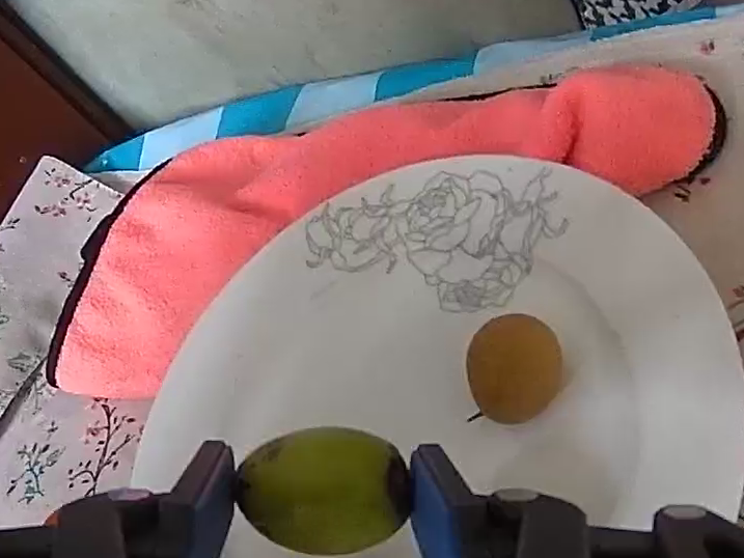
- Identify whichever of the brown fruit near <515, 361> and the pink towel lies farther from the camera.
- the pink towel
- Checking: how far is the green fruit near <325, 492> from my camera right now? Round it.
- 13 centimetres
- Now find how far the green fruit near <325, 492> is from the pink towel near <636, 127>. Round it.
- 17 centimetres
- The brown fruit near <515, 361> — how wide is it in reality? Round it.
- 3 centimetres
